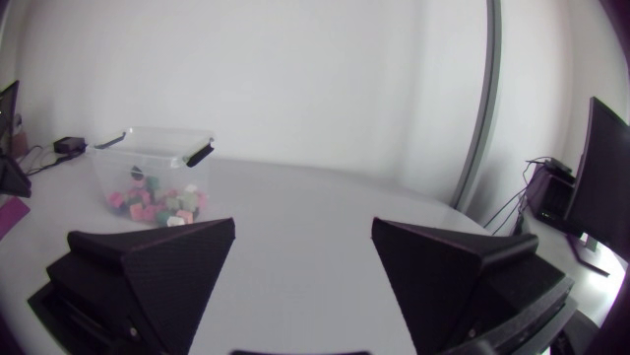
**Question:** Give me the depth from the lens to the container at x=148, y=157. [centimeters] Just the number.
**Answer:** 29.8

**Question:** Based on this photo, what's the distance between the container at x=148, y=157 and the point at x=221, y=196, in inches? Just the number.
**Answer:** 10.9

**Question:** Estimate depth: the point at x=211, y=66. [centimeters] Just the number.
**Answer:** 67.6

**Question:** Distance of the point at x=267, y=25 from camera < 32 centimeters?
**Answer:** no

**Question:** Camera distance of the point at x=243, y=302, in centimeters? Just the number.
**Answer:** 28.4

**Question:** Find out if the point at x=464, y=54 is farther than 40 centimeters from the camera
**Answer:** yes

